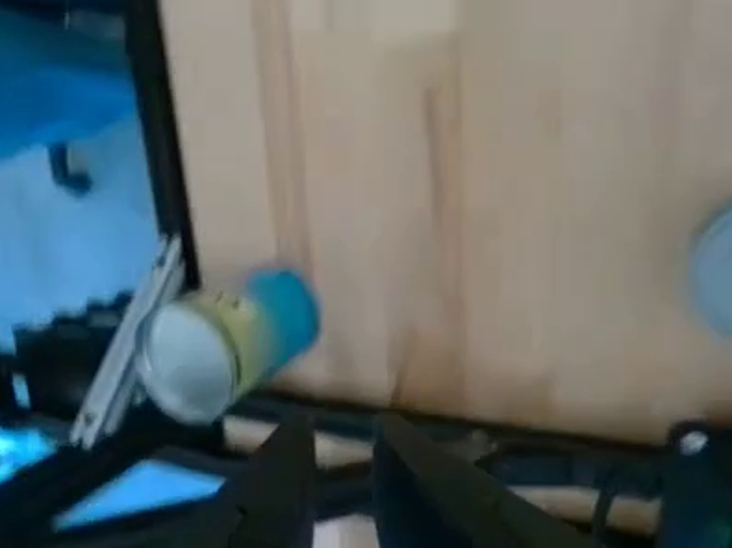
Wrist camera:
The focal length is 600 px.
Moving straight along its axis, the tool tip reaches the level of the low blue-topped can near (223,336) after 19 cm.
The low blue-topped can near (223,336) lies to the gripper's left.
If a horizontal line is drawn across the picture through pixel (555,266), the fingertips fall below it.
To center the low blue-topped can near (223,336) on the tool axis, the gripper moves 5 cm left and 6 cm down.
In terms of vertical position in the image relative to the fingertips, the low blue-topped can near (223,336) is further up.
